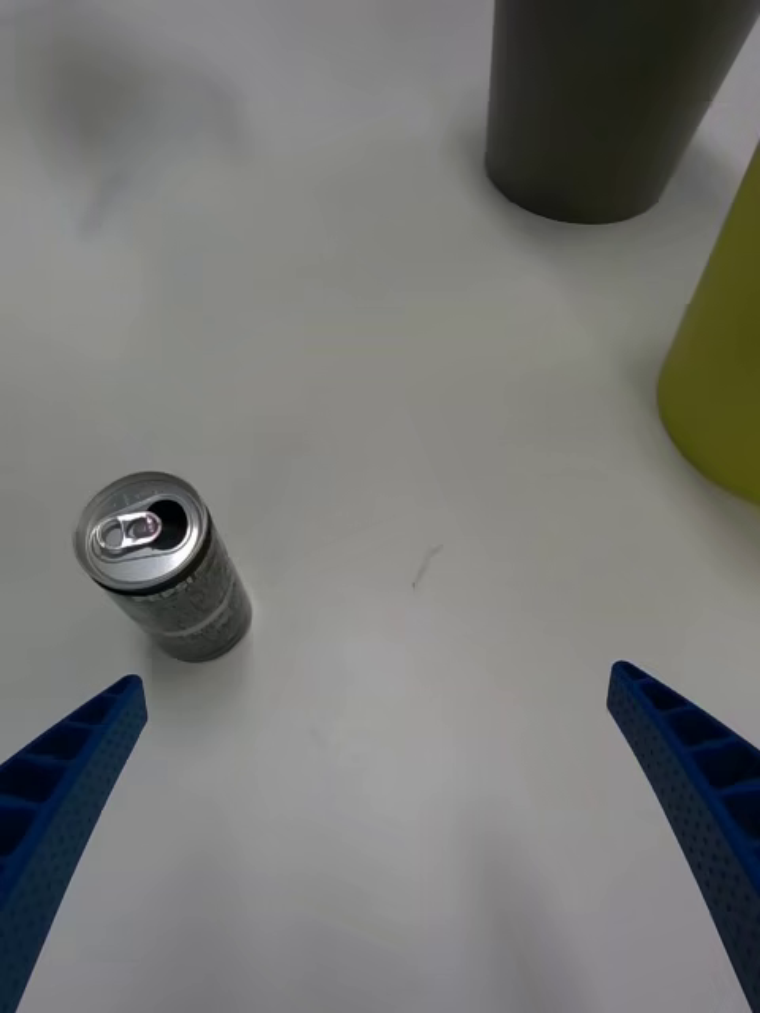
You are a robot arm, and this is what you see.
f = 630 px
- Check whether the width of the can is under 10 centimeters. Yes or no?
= Yes.
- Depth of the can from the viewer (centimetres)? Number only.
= 23.8
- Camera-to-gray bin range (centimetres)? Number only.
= 41.1
